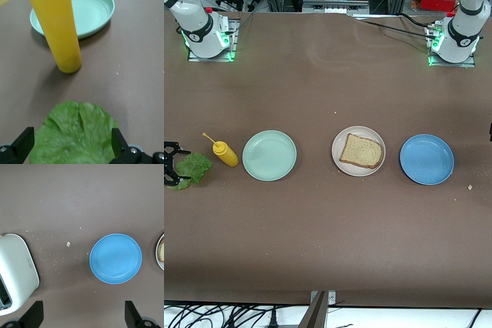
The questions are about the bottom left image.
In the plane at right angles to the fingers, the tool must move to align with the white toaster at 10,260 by 22.7 centimeters to the left and 1.5 centimeters up.
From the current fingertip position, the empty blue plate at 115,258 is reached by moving 9.8 centimeters to the right, 0.1 centimeters up and 37.7 centimeters forward.
